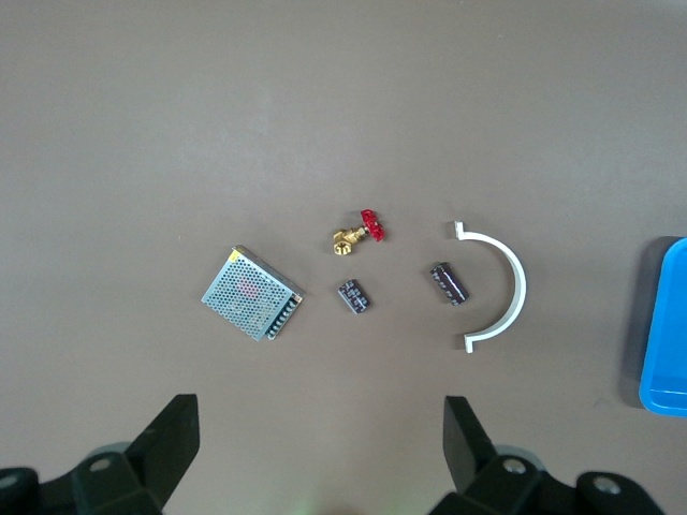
- the perforated metal box at (x=249, y=292) measured width: 12.8 cm
- the perforated metal box at (x=249, y=292) observed depth: 63.2 cm
